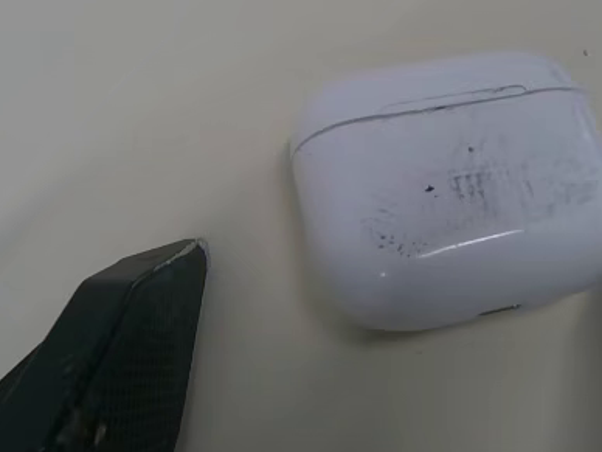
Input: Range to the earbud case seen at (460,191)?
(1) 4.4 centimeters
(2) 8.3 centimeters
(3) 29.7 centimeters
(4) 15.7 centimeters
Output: 2
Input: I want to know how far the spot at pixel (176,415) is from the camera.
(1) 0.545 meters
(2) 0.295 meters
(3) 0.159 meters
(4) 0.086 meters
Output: 4
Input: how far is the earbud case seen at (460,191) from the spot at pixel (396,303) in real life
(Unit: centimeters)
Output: 1.8 centimeters.
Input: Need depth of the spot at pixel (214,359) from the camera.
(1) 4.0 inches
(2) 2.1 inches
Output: 1
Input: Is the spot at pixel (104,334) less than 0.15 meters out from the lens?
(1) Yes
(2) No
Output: 1
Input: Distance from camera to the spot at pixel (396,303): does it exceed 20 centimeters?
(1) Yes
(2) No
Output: 2
